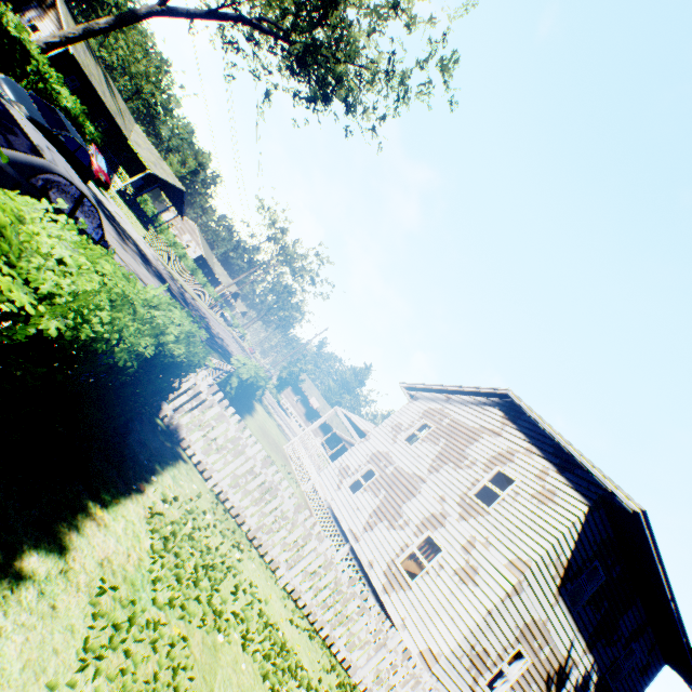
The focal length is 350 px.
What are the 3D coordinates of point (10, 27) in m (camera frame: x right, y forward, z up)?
(-13.14, 13.55, 12.47)

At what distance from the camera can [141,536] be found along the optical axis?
421 centimetres

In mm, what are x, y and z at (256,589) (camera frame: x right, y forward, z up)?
(-1553, 6023, -4245)

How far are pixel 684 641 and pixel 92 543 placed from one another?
17363 millimetres

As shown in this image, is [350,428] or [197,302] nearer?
[350,428]

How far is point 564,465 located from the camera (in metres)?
11.7

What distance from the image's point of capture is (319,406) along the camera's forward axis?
6194 centimetres

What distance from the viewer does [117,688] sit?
9.05 feet

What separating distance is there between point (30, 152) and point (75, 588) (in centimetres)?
603

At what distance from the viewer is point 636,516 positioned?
9211 millimetres

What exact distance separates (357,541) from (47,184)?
13983 mm

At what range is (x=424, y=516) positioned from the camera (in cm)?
1288

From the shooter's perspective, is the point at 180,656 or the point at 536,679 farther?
the point at 536,679

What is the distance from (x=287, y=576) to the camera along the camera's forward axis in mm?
7109

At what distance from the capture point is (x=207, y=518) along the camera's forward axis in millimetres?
6113

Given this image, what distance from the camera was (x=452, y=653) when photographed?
9.17 metres

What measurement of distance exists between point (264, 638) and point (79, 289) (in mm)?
5522

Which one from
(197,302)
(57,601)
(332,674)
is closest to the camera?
(57,601)

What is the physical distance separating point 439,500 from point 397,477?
2.46 metres

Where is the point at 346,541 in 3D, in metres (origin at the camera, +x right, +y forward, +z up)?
(0.02, 13.91, -7.85)

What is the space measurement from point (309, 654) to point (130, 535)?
4.37 m

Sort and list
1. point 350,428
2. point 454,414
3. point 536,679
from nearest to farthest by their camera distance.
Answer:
point 536,679 < point 454,414 < point 350,428

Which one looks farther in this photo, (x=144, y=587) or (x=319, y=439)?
(x=319, y=439)
